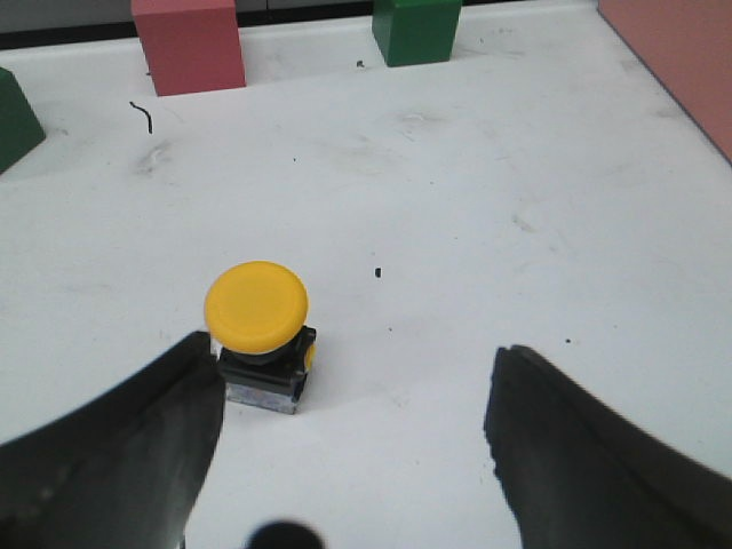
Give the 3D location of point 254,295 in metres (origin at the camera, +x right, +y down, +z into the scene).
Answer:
(-0.042, 0.017, 0.209)

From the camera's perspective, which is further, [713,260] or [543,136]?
[543,136]

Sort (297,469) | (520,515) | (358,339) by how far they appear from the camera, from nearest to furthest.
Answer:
(520,515) → (297,469) → (358,339)

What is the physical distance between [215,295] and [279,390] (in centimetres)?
5.5

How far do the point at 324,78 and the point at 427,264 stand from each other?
0.171 m

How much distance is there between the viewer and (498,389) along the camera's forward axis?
0.109 m

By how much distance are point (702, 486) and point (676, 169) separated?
35.1cm

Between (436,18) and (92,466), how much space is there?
0.378 m

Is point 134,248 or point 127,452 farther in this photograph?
point 134,248

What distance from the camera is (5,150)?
32.7 centimetres

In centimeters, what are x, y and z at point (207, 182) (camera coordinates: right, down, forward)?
(-9.6, -4.0, 33.9)

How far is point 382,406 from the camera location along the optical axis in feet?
0.869

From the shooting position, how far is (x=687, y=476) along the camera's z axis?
69 millimetres

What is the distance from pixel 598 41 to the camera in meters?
0.448

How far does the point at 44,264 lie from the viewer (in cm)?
29.9

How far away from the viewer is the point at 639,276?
1.043 ft

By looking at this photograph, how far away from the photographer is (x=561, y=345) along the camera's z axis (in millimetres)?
289

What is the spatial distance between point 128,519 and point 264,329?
0.123m

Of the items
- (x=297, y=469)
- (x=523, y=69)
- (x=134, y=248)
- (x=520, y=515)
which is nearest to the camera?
(x=520, y=515)

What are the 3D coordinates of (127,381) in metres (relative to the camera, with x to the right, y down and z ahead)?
(-0.039, 0.021, 0.091)

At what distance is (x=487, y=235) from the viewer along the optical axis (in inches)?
12.92

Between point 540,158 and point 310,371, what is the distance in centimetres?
20.7

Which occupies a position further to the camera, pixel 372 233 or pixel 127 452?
pixel 372 233
